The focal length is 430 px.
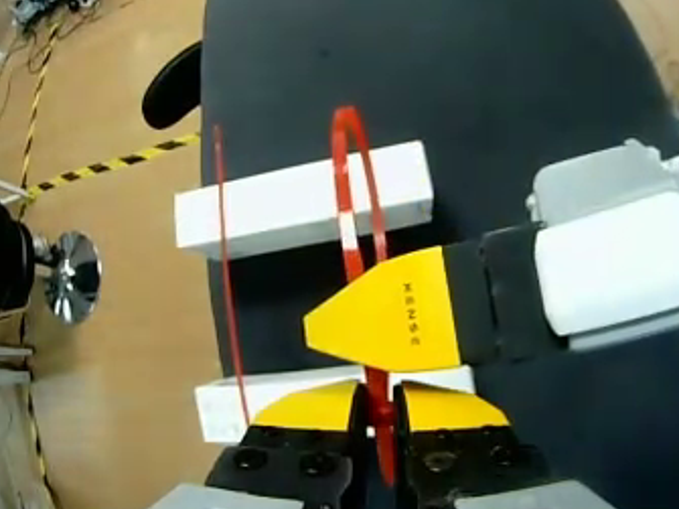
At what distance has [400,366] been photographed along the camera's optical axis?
0.09 meters

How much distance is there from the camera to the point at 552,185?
0.08 metres

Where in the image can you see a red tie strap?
[343, 175]

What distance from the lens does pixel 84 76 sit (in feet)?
5.57

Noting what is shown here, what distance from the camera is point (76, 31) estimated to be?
1780 millimetres

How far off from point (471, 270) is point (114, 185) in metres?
1.76

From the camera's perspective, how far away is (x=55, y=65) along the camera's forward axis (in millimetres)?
1771

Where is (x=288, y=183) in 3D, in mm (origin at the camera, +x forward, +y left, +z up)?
(435, 53, 72)

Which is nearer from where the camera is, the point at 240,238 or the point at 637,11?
the point at 240,238

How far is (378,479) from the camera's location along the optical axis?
474mm

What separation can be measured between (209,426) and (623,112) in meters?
0.65

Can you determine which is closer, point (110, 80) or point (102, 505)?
point (102, 505)

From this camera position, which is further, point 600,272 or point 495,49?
point 495,49

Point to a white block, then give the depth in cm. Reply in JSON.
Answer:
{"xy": [307, 201], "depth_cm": 42.8}

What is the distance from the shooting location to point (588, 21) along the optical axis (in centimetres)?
50.2

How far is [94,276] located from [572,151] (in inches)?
65.19

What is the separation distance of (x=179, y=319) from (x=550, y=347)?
4.838ft

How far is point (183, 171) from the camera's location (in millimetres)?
1485

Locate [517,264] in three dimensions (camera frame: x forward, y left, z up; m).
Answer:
(0.079, -0.034, -0.003)
